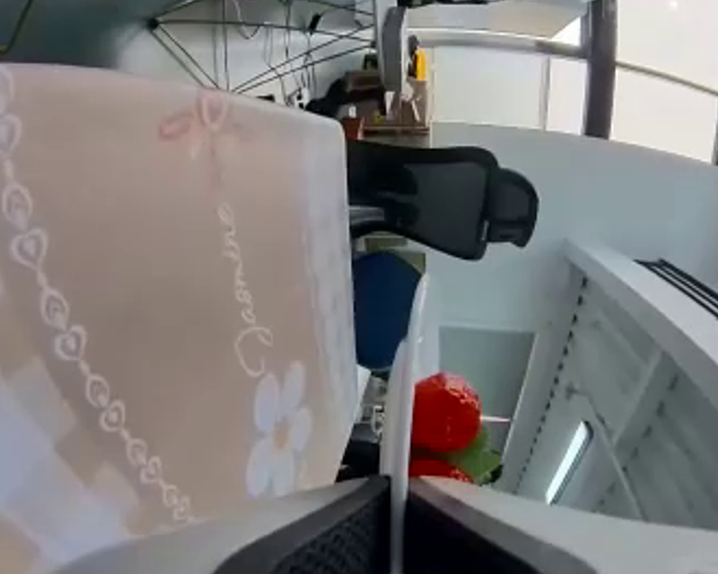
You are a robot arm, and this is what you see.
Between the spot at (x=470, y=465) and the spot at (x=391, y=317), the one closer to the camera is the spot at (x=470, y=465).
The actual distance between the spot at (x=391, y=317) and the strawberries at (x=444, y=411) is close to 110 centimetres.
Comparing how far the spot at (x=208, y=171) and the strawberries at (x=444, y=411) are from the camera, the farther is the spot at (x=208, y=171).
